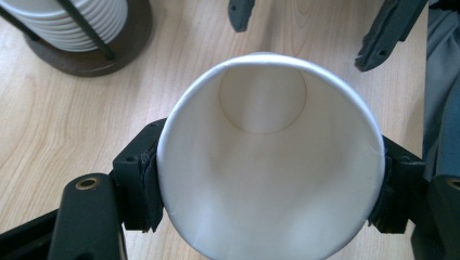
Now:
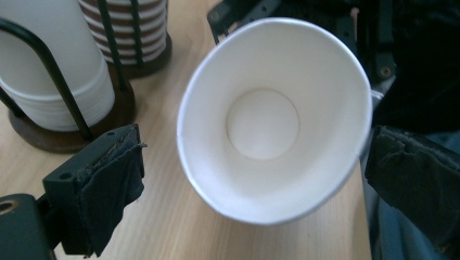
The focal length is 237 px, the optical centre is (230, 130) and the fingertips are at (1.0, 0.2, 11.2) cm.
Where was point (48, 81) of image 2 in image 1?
out of view
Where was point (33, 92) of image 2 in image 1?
[35, 9]
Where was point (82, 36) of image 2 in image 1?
out of view
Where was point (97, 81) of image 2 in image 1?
out of view
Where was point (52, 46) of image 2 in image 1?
out of view
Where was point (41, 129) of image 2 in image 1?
[61, 51]
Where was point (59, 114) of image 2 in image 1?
[70, 32]
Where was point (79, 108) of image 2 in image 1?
[89, 23]
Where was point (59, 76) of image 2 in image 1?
out of view
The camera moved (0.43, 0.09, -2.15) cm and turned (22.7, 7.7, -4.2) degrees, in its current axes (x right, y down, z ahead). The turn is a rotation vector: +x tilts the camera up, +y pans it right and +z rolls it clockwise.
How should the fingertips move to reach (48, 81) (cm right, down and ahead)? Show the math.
Match in image 1: out of view, so can't triangulate
Depth ≈ 16.5 cm
Right of the camera = (x - centre x) · depth / focal length = (48 - 230) · 16.5 / 237 = -12.7 cm
Down from the camera = (y - centre y) · depth / focal length = (81 - 130) · 16.5 / 237 = -3.4 cm
From the fingertips = (right, down, depth) - fingertips = (-12.7, -3.4, 16.5) - (1.0, 0.2, 11.2) = (-13.7, -3.6, 5.3) cm
Between the fingers? no
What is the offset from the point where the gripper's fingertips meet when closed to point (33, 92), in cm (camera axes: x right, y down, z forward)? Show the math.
Match in image 1: (35, 9)
Lens distortion: small, but there's too little parallax to triangulate reliably
Depth ≈ 17.0 cm
Right of the camera ≈ -14.3 cm
Down from the camera ≈ -2.7 cm
From the fingertips = (right, down, depth) - fingertips = (-14.3, -2.7, 17.0) - (1.0, 0.2, 11.2) = (-15.3, -2.9, 5.8) cm
Between the fingers? no
